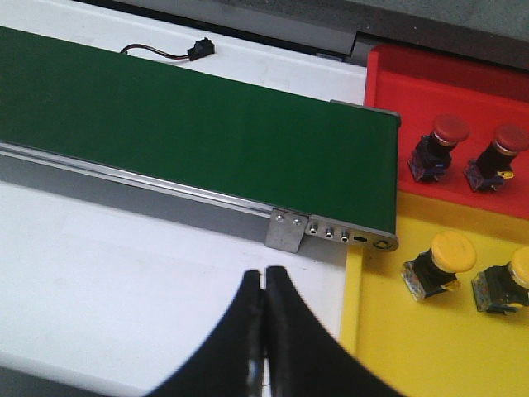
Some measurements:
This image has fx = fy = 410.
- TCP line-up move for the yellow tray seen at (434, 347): 5.9 in to the right, 7.6 in down
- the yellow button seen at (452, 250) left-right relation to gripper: right
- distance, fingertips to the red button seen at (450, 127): 14.8 in
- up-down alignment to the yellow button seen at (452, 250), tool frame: 3.9 in down
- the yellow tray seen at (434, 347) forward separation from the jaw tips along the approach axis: 7.9 in
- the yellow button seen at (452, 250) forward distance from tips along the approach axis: 8.2 in
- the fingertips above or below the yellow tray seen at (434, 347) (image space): above
